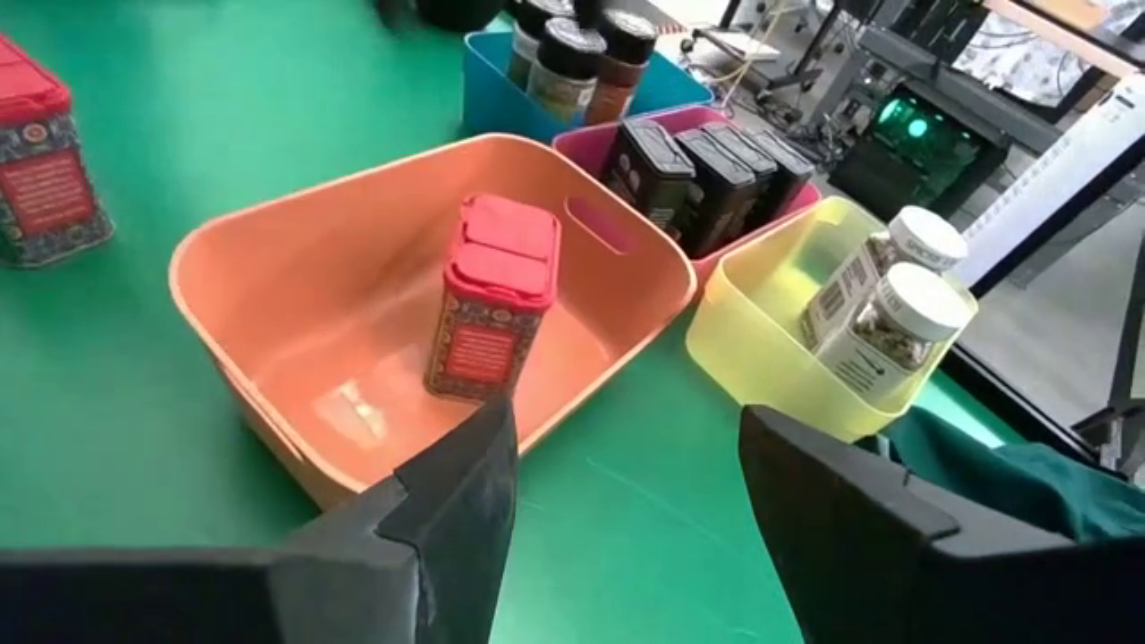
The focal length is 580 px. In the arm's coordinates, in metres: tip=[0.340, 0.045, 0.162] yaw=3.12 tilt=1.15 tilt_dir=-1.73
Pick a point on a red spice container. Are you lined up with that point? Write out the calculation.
Red spice container: at (491, 294)
Spot straight below the gripper: below the picture
Error right in the picture ≈ -0.024 m
Error up in the picture ≈ 0.117 m
Picture right, in the arm's axes = (cos(yaw), sin(yaw)) = (cos(3.12), sin(3.12)) = (-1.000, 0.022)
Picture up, in the arm's axes = (-sin(yaw), cos(yaw)) = (-0.022, -1.000)
Move = error right × picture right + error up × picture up = -0.024 × (-1.000, 0.022) + 0.117 × (-0.022, -1.000) = (0.021, -0.118) m
New position = tip + move = (0.340, 0.045) + (0.021, -0.118) = (0.361, -0.073) m
Length of the move = √(0.021² + (-0.118)²) = 0.120 m
Lined up (within 0.02 m)? 0.120 ≥ 0.02, so no
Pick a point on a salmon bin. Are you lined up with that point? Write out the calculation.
Salmon bin: at (340, 358)
Spot straight below the gripper: below the picture
Error right in the picture ≈ -0.087 m
Error up in the picture ≈ 0.127 m
Picture right, in the arm's axes = (cos(yaw), sin(yaw)) = (cos(3.12), sin(3.12)) = (-1.000, 0.022)
Picture up, in the arm's axes = (-sin(yaw), cos(yaw)) = (-0.022, -1.000)
Move = error right × picture right + error up × picture up = -0.087 × (-1.000, 0.022) + 0.127 × (-0.022, -1.000) = (0.084, -0.129) m
New position = tip + move = (0.340, 0.045) + (0.084, -0.129) = (0.424, -0.084) m
Length of the move = √(0.084² + (-0.129)²) = 0.154 m
Lined up (within 0.02 m)? 0.154 ≥ 0.02, so no
